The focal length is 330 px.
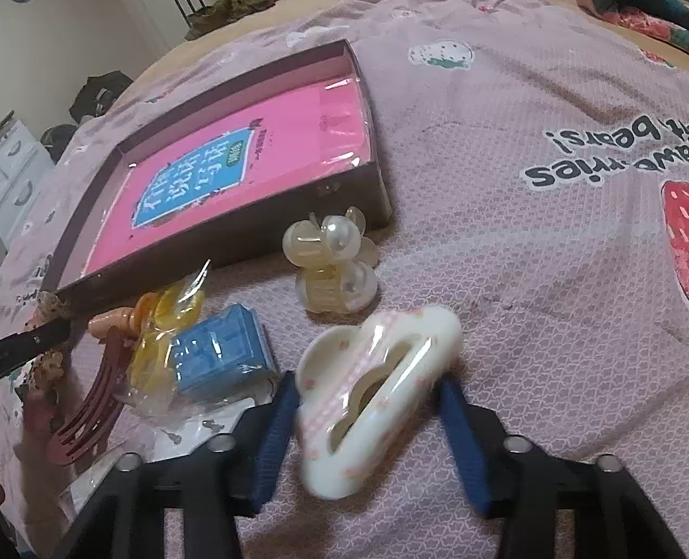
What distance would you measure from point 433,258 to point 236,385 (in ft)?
0.342

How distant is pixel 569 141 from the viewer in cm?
15.9

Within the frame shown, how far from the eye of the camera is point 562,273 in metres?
0.117

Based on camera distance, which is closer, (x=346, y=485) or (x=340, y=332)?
(x=346, y=485)

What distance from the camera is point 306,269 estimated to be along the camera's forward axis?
0.140m

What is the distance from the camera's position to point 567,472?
0.058m

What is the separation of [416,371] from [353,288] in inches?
1.91

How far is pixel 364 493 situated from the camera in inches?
3.89

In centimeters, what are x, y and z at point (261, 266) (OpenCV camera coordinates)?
(-4.6, -0.7, 17.8)

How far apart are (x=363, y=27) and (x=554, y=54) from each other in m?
0.265

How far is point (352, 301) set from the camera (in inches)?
5.48

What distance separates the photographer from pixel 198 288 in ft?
0.537

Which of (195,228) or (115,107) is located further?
(115,107)

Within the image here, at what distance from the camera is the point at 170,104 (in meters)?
0.385

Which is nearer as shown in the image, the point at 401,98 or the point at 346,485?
the point at 346,485

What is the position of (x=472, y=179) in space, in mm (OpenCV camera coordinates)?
(67, -55, 162)
